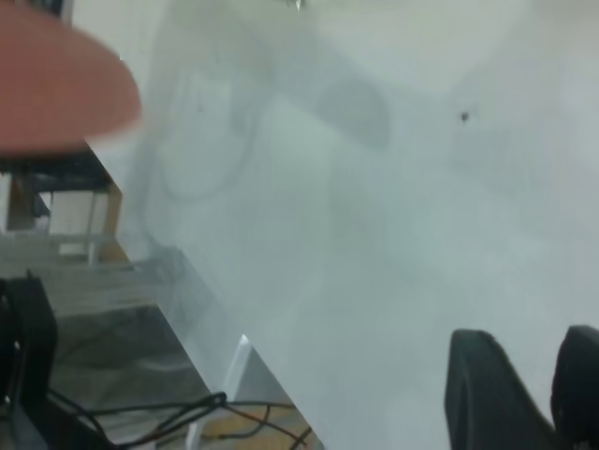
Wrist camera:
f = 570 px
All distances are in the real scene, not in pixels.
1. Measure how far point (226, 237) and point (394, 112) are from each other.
20.9cm
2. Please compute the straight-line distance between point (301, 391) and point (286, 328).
4.5cm
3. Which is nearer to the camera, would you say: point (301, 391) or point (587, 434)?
Point (587, 434)
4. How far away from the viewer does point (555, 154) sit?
25.4cm
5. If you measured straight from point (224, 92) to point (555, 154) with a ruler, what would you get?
29.9cm
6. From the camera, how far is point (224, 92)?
48.3cm
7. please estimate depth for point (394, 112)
33.0cm
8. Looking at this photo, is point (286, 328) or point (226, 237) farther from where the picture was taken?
Point (226, 237)
